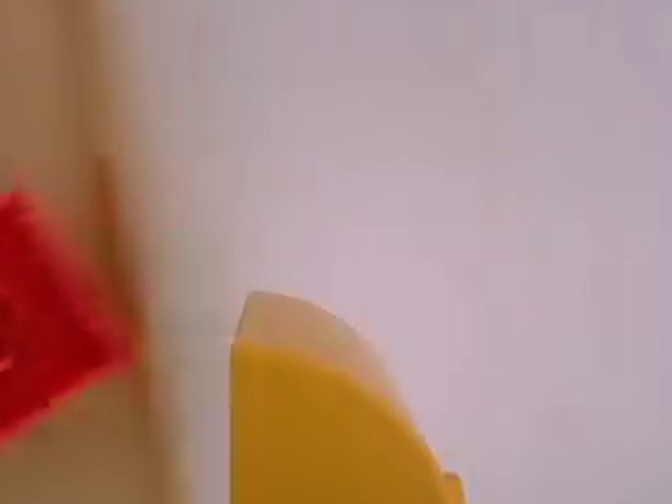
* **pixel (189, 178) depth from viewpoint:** 16.2 cm
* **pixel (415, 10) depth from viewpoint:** 17.2 cm
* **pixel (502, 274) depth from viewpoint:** 17.8 cm
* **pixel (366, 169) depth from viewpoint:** 17.1 cm
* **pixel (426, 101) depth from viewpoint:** 17.3 cm
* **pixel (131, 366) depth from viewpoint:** 16.0 cm
